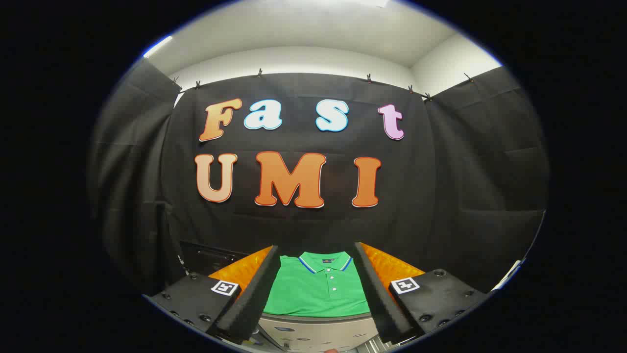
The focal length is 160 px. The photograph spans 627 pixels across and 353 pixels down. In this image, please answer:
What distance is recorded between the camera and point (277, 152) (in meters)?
0.837

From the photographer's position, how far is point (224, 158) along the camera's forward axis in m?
0.801

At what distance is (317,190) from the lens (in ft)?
2.794

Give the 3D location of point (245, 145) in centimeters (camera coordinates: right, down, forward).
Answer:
(-41.7, -22.1, 81.9)

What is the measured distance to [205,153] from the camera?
788mm

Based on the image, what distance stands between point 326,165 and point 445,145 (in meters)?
0.849

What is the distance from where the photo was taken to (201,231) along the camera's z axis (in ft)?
2.522

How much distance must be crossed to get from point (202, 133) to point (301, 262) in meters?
1.025

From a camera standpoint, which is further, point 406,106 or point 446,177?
point 406,106

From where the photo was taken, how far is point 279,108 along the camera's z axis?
2.788 ft

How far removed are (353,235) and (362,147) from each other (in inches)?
23.45

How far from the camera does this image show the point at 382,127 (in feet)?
2.938

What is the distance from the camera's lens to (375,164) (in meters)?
0.884

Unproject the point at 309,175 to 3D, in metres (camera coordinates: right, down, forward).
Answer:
(-0.044, -0.020, 0.849)

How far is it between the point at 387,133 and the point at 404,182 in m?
0.375

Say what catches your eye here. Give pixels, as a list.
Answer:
- orange table [391,267]
- washing machine [313,333]

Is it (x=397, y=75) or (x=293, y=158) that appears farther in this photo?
(x=397, y=75)

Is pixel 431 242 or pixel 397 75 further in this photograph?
pixel 397 75
